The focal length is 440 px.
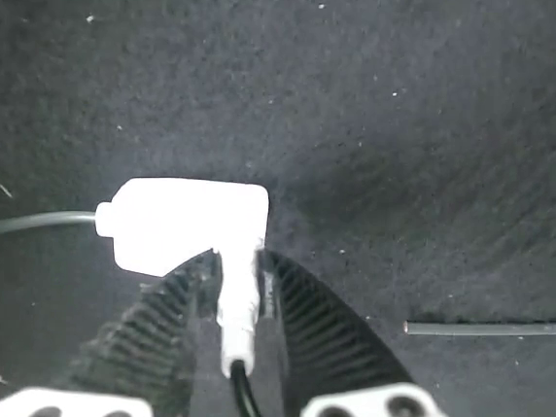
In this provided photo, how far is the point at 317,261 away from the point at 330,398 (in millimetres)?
89

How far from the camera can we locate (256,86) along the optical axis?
0.429 ft

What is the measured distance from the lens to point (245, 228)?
0.144 m

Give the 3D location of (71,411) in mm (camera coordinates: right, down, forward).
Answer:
(-35, 34, 73)

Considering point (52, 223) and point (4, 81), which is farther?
point (52, 223)

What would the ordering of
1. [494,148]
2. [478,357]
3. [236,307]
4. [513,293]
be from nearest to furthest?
1. [236,307]
2. [494,148]
3. [513,293]
4. [478,357]

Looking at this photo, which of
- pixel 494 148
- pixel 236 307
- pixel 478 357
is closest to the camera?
pixel 236 307

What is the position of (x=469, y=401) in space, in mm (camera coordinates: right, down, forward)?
(89, 90, 211)

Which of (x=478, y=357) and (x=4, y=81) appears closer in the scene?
(x=4, y=81)

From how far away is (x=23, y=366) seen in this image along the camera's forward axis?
206mm

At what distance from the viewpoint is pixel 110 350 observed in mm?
90

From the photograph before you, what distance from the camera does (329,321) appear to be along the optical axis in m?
0.100

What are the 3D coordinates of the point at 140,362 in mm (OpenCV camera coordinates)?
(-27, 31, 87)

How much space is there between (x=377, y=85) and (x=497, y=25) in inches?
1.33

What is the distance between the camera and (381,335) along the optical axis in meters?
0.186

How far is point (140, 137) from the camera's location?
0.140 metres

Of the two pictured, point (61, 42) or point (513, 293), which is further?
point (513, 293)

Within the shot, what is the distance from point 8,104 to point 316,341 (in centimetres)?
11.8

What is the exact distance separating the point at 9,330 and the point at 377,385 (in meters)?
0.176

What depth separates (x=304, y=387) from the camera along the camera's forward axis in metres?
0.083

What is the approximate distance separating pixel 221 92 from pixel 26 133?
66 millimetres

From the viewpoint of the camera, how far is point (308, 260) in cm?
16.6
